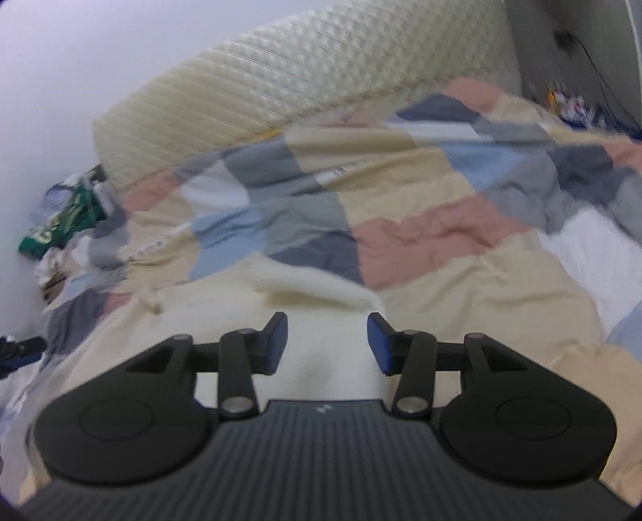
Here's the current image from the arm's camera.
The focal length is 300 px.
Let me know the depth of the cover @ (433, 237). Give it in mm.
~388 millimeters

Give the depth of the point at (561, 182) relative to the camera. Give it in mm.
~389 millimeters

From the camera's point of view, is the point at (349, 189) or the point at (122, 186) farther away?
the point at (122, 186)

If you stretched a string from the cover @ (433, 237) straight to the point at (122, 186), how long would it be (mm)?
~1248 millimeters

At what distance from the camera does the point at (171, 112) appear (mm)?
~936 millimeters

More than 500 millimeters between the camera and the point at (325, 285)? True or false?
false

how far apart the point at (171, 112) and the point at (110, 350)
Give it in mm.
~961 millimeters

